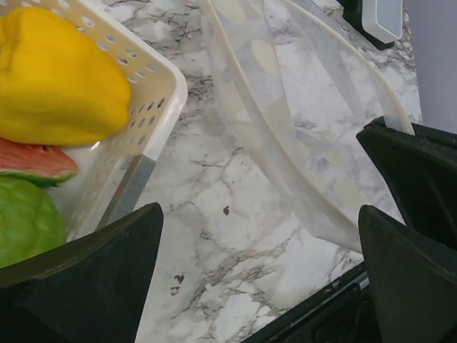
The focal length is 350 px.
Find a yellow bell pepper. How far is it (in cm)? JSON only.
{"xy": [55, 91], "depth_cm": 19.7}
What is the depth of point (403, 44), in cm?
61.6
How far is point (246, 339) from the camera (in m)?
0.376
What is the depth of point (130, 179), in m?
0.218
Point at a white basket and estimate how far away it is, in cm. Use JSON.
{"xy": [117, 166], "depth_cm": 24.2}
